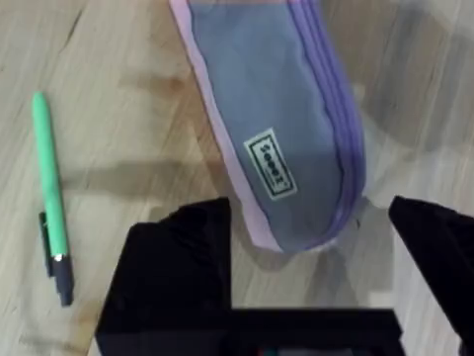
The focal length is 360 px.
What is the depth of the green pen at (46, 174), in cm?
24.5
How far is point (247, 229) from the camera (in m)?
0.263
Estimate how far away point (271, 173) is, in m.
0.213
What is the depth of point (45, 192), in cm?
24.5
